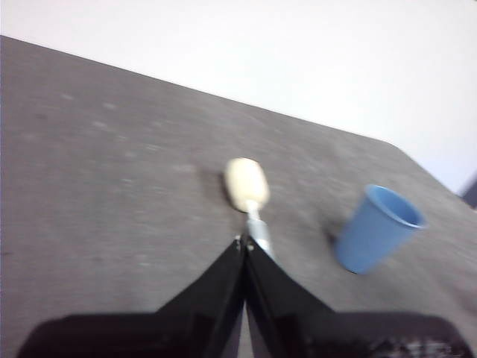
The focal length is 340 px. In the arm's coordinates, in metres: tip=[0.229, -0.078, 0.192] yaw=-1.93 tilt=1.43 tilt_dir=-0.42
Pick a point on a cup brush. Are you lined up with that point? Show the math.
Cup brush: at (250, 195)
Spot straight below the gripper: below the picture
Error right in the picture ≈ 0.069 m
Error up in the picture ≈ 0.290 m
Picture right, in the arm's axes = (cos(yaw), sin(yaw)) = (cos(-1.93), sin(-1.93)) = (-0.352, -0.936)
Picture up, in the arm's axes = (-sin(yaw), cos(yaw)) = (0.936, -0.352)
Move = error right × picture right + error up × picture up = 0.069 × (-0.352, -0.936) + 0.290 × (0.936, -0.352) = (0.247, -0.167) m
Target = tip + move = (0.229, -0.078) + (0.247, -0.167) = (0.476, -0.245) m
Distance to move = √(0.247² + (-0.167)²) = 0.298 m
Lined up (within 0.02 m)? 0.298 ≥ 0.02, so no
